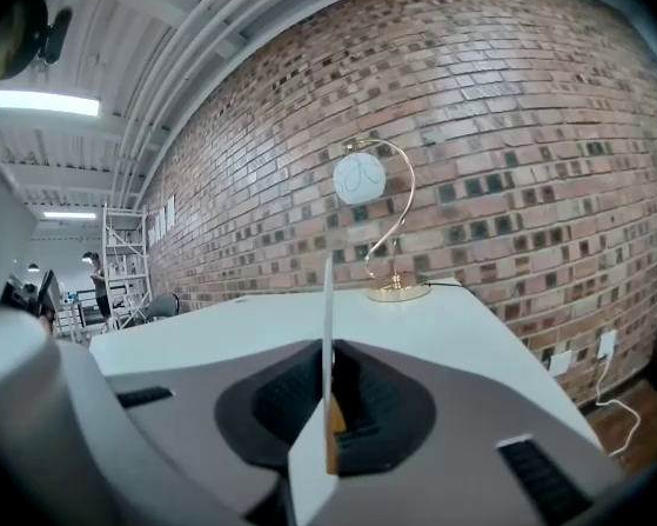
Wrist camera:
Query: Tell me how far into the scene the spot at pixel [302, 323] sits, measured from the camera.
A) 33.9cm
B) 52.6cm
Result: A
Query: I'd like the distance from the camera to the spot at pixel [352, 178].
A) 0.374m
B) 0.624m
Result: A
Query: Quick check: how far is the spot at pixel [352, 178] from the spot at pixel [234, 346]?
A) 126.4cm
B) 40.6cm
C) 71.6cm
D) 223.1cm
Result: B
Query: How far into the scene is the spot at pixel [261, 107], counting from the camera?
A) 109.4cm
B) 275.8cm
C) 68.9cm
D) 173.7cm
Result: C
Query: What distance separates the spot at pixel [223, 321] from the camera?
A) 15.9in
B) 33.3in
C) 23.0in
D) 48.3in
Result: A
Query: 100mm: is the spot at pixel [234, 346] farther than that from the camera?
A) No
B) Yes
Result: B
